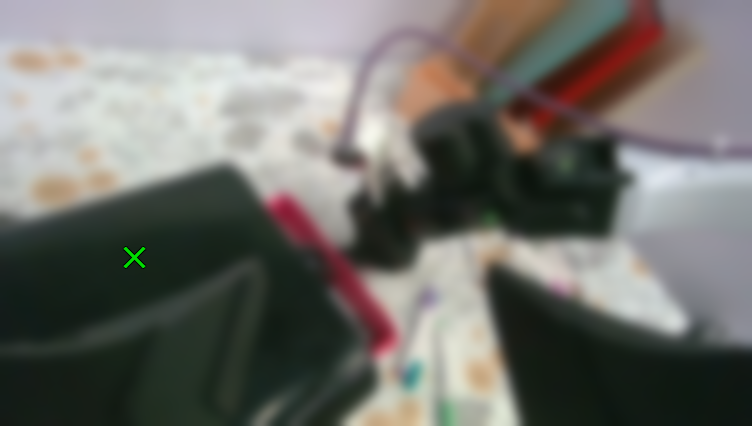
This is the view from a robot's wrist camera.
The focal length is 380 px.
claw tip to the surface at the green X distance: 14 centimetres
